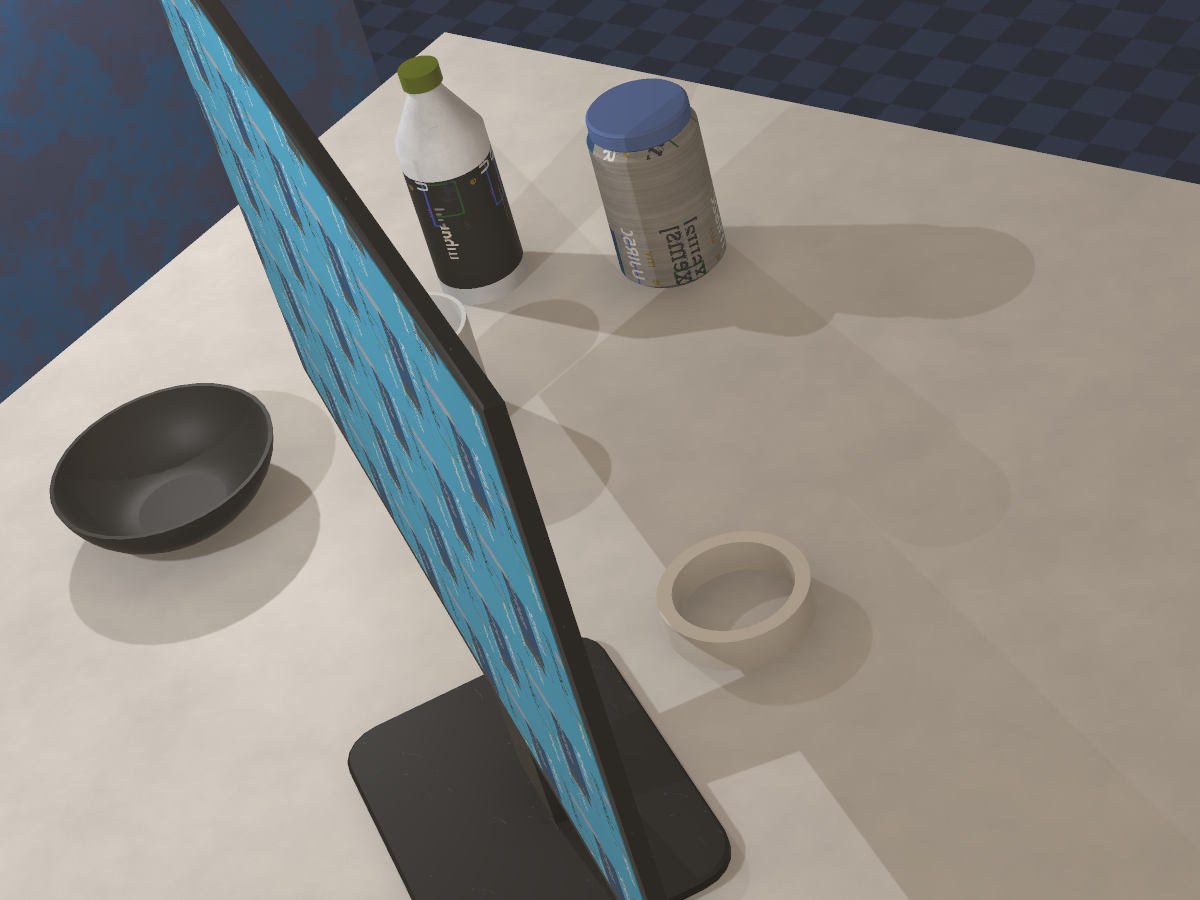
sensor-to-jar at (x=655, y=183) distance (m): 1.58
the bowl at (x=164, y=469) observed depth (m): 1.61
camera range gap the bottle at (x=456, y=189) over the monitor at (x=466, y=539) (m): 0.65
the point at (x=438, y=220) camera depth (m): 1.64
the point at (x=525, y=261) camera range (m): 1.70
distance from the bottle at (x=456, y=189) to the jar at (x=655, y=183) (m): 0.15
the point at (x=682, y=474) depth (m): 1.49
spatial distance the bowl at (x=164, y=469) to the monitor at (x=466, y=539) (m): 0.68
